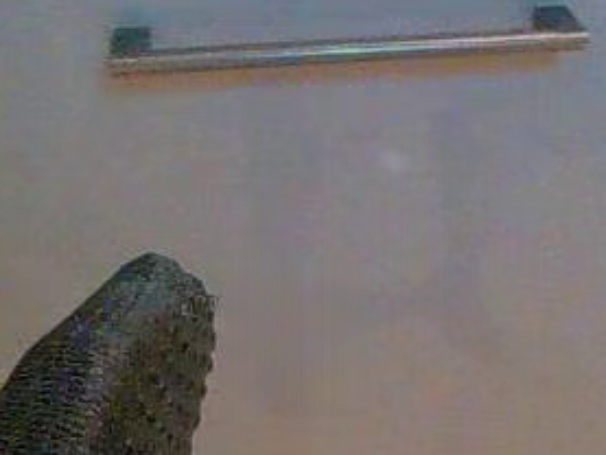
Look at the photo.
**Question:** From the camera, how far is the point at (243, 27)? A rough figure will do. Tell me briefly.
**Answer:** I'd say 0.37 m.

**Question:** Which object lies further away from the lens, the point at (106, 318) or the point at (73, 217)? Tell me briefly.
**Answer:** The point at (73, 217) is more distant.

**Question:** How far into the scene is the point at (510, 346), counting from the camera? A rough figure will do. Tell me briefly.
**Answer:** It's roughly 0.49 m from the lens.

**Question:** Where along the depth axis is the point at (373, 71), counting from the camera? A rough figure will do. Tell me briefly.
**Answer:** Somewhere near 0.39 m.

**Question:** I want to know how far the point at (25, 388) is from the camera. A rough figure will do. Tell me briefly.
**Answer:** 0.08 m or so.

